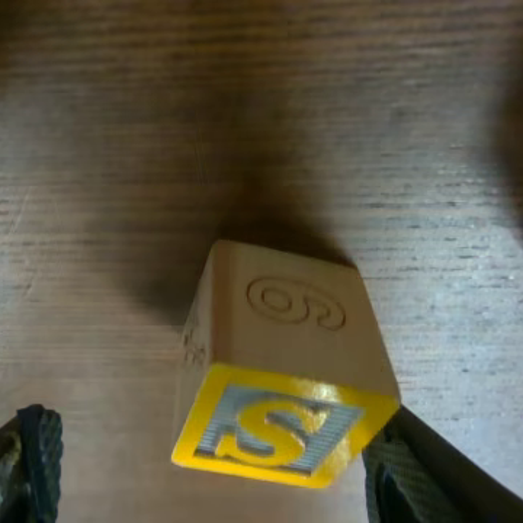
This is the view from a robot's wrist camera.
(1) The wooden cube at <289, 397> within 5 cm of the fingers' ends?
Solution: Yes
